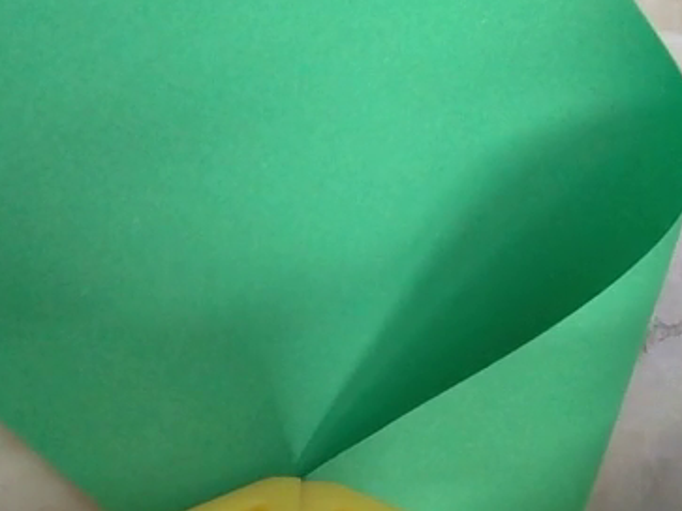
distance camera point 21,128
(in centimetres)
6.7 cm
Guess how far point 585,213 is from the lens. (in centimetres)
11.8 cm
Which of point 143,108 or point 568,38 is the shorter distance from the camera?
point 143,108
